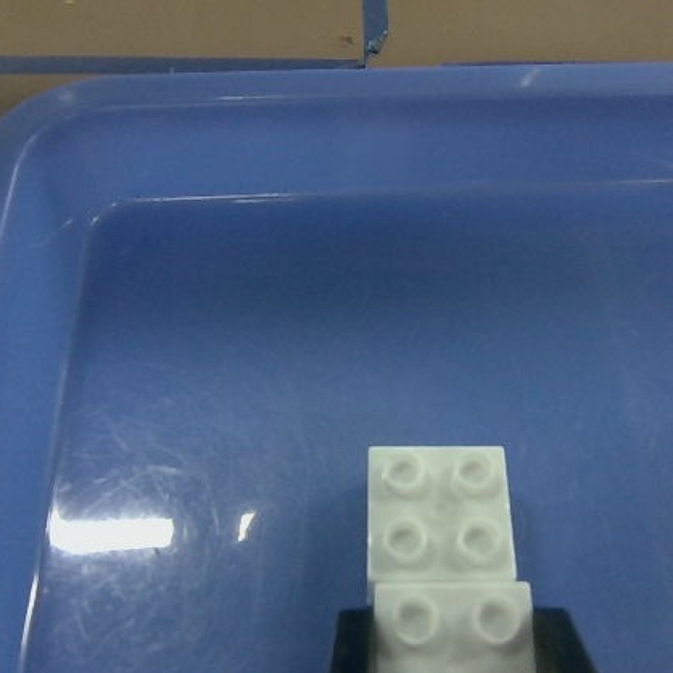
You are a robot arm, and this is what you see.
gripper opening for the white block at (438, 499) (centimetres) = 3
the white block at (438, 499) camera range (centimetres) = 17
